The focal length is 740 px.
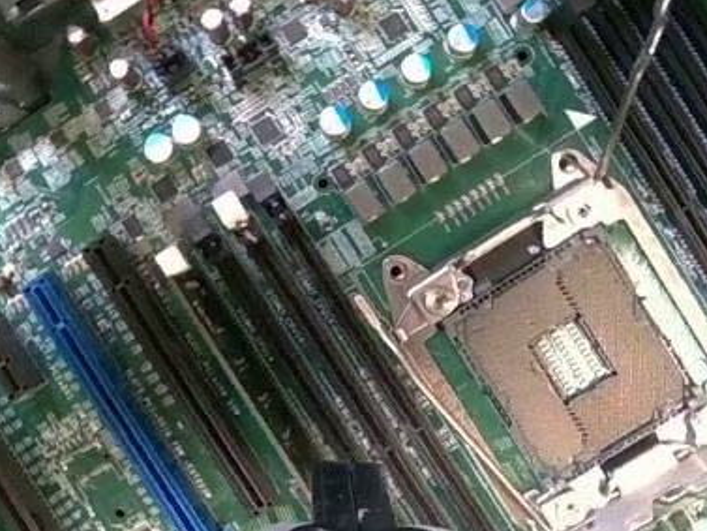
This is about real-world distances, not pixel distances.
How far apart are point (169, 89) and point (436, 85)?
0.076 metres

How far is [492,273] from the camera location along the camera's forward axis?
213 mm

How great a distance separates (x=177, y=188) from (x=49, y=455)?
0.088 meters

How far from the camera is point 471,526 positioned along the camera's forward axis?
0.212 m

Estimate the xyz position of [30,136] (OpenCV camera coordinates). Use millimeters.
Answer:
(-94, -38, 209)

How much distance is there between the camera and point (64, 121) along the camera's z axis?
209 millimetres

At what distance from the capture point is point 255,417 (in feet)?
0.694

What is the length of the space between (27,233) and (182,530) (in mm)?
96

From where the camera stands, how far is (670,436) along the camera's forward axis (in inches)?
8.41

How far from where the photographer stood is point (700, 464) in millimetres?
207

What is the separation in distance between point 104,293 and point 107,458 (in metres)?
0.049

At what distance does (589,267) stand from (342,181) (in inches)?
2.90

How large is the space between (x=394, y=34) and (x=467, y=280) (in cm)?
7.2

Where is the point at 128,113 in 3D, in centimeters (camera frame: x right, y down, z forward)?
(-6.5, -4.4, 21.0)

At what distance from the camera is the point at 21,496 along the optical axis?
0.208 metres

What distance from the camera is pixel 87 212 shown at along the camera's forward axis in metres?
0.210

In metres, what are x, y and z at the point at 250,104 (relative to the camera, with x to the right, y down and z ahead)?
(-0.030, -0.046, 0.211)

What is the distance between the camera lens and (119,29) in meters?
0.203
